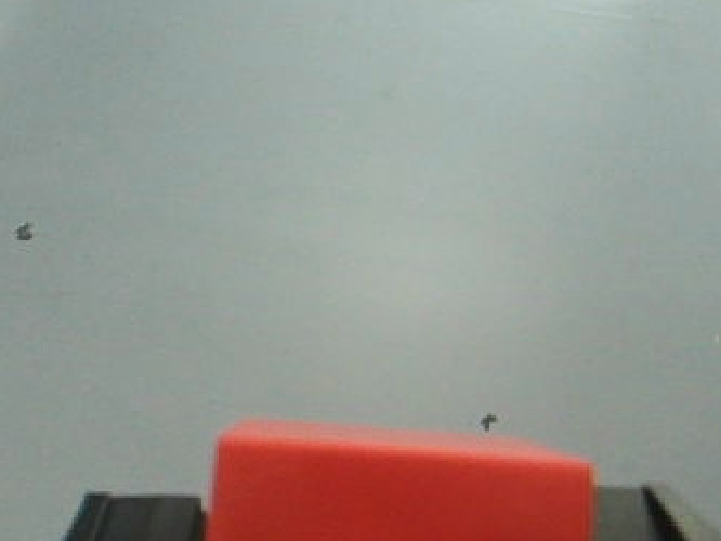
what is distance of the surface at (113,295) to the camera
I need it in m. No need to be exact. 1.5 m.
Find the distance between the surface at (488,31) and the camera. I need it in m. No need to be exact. 1.9 m.
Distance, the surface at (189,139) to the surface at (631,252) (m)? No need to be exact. 0.7 m.
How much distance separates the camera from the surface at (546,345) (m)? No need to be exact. 1.4 m.
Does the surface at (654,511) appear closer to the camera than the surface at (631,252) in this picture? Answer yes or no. Yes.
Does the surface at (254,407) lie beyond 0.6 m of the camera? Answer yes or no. Yes.
